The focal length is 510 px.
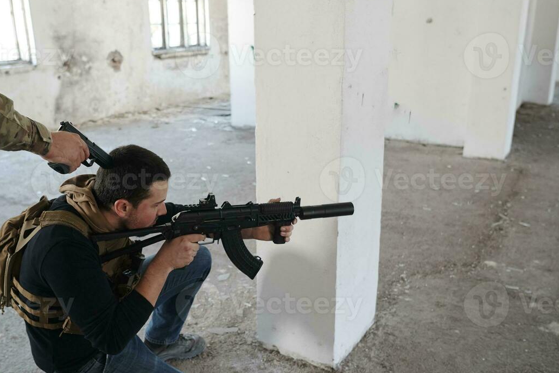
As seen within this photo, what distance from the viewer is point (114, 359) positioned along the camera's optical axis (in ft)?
4.74

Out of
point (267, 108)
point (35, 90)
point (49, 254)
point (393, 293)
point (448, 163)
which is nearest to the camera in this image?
point (49, 254)

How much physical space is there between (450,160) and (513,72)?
0.94 m

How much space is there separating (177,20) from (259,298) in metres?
7.36

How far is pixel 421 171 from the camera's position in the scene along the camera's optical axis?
4.72 metres

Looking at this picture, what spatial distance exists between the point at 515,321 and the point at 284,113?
1.48 meters

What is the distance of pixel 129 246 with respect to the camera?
1447 millimetres

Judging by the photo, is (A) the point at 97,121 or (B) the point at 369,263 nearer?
(B) the point at 369,263

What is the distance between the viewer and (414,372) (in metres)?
1.98

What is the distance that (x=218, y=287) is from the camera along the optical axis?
2.61 meters

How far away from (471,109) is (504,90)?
1.07 ft

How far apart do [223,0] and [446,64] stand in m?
5.01

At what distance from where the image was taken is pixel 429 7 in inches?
208

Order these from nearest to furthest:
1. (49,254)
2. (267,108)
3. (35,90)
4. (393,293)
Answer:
(49,254) < (267,108) < (393,293) < (35,90)

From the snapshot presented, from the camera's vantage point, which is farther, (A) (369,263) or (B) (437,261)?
(B) (437,261)

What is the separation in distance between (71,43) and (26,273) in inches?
233

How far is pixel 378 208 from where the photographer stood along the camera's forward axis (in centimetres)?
203

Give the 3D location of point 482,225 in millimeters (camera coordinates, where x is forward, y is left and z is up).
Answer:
(3476, -1329, -260)

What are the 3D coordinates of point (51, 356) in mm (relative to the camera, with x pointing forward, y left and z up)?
(1385, 647, -485)

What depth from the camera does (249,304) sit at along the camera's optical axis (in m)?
2.44

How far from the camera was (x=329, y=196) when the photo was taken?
1731mm

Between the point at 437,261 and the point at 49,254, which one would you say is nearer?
the point at 49,254

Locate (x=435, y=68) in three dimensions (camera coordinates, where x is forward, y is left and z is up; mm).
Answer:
(5409, -1591, 1208)
